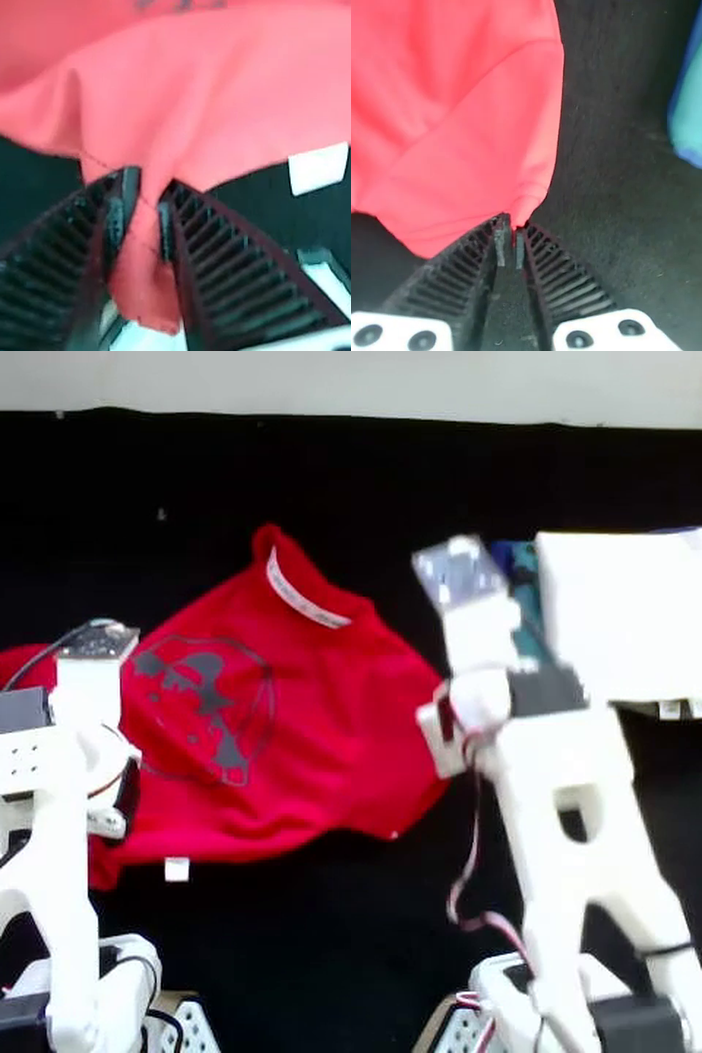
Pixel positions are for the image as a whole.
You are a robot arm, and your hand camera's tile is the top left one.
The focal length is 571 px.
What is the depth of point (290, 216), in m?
0.188
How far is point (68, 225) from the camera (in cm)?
10.9
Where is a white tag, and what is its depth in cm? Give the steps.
Position in the image: (318, 169)
Edges: (290, 177), (347, 162)
Apparent size = sqrt((347 - 290)^2 + (177 - 162)^2) = 59 px
Actual size ≈ 1.8 cm
Distance from the camera = focal length * actual size / apparent size = 571 * 1.8 / 59 = 17.4 cm
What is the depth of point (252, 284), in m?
0.094
